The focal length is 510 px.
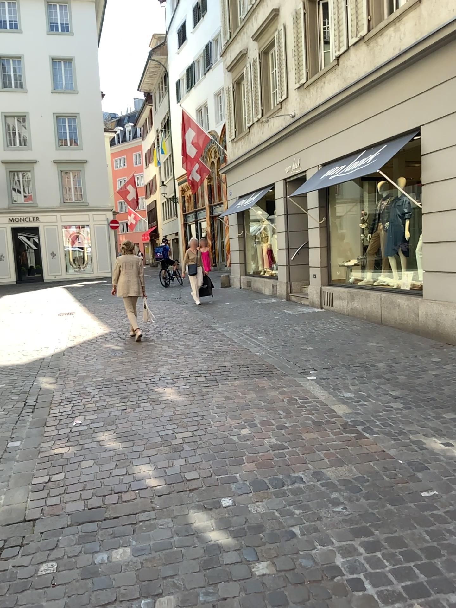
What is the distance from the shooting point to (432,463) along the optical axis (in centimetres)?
338

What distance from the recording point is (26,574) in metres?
2.41

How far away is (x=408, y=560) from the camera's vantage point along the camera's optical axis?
2363mm

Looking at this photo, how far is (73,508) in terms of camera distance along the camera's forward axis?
3008 millimetres

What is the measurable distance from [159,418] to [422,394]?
8.14ft

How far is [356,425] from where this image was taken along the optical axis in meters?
4.09

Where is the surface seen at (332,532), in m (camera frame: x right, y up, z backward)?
(0.53, -1.18, -2.61)

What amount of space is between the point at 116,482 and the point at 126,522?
0.50m

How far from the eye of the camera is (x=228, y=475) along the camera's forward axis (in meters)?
3.29

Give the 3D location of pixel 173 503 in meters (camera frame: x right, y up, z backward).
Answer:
(-0.33, -1.18, -2.98)

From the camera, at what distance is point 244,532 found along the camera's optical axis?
8.69 ft

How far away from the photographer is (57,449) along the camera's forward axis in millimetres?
3879

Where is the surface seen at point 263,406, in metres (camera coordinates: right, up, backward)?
(0.31, -0.94, -4.59)

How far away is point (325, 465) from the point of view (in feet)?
11.1
